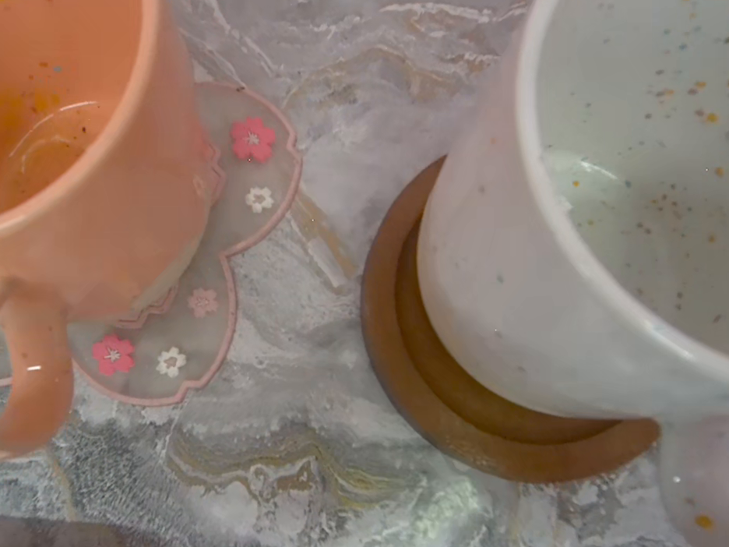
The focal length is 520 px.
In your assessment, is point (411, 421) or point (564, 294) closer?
point (564, 294)

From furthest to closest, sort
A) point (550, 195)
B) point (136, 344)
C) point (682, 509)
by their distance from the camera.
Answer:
1. point (136, 344)
2. point (682, 509)
3. point (550, 195)

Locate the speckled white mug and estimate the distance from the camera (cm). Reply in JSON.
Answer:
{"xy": [719, 166], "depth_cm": 17.2}

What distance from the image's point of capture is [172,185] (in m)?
0.131

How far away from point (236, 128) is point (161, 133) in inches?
3.58

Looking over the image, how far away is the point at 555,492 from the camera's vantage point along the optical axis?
184 millimetres

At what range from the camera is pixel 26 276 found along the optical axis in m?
0.106

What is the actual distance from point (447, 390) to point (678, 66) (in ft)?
0.325

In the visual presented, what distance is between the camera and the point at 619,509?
18.6cm

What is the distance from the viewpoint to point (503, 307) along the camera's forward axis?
11.9 centimetres

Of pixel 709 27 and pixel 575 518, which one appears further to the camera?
pixel 575 518

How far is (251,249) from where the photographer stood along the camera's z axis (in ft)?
0.631

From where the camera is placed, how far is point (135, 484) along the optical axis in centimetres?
16.3

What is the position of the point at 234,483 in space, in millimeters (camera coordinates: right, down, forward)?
(-44, 67, 169)

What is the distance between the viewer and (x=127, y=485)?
163 mm

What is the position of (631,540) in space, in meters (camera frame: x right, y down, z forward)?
(0.084, 0.082, 0.184)

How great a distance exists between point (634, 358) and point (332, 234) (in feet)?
0.389

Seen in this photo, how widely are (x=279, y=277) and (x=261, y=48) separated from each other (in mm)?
89

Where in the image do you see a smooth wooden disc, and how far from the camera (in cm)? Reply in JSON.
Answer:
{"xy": [437, 385], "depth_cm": 17.8}
